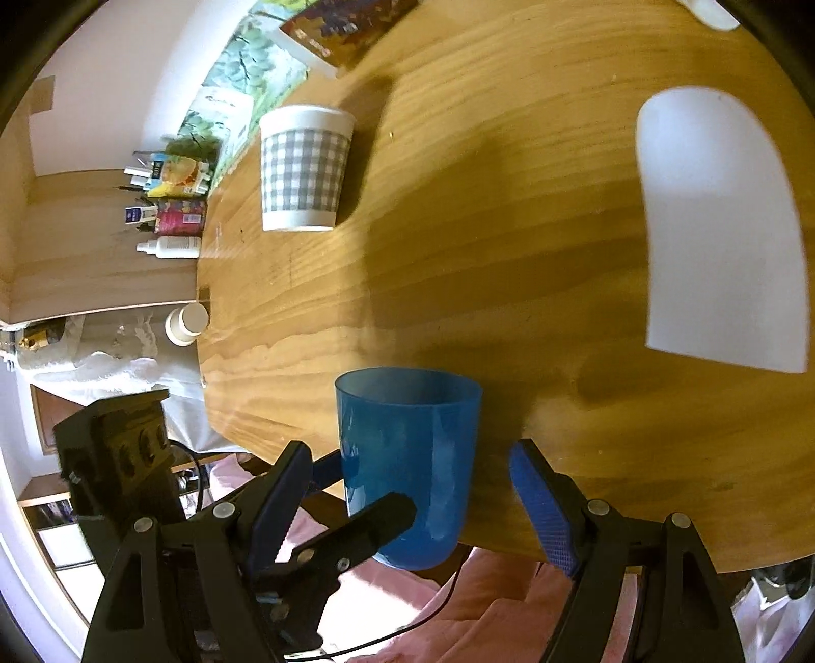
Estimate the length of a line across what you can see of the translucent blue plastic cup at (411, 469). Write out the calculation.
True size ≈ 6.2 cm
Edges: (342, 461), (471, 476)
Size in pixels = sqrt((471 - 342)^2 + (476 - 461)^2) = 130 px
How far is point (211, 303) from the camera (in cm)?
42.6
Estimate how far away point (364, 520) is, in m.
0.11
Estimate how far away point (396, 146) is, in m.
0.17
